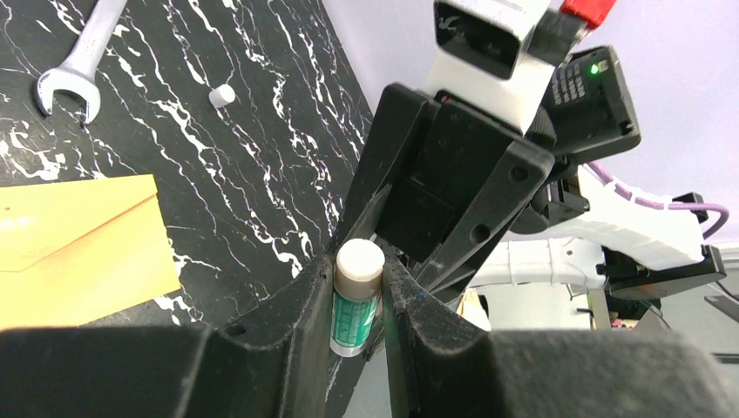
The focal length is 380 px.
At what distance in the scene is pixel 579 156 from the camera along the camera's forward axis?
252 mm

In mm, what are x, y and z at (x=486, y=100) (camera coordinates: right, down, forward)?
(59, -53, 178)

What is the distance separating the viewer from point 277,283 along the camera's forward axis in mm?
461

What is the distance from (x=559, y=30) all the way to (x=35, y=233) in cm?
34.6

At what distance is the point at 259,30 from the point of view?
1.670 feet

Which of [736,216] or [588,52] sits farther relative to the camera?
[736,216]

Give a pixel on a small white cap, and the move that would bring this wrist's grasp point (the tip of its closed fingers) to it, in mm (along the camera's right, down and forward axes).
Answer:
(222, 94), offset (-152, -148, 264)

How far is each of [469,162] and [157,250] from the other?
0.952ft

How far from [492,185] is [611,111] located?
0.098m

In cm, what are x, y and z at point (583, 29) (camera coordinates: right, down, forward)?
(8.6, -7.2, 14.5)

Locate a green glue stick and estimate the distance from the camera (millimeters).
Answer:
(357, 301), 136 millimeters

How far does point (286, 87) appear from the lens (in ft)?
1.762

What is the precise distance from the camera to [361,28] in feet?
2.281

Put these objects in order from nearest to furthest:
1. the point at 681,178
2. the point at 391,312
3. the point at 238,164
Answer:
the point at 391,312
the point at 238,164
the point at 681,178

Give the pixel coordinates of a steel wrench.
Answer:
[74,65]

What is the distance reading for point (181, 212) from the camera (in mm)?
370

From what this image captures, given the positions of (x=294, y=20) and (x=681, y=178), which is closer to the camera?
(x=294, y=20)

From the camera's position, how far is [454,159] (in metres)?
0.191

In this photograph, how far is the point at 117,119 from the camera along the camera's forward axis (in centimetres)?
33.2

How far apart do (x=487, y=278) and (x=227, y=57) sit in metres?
0.442
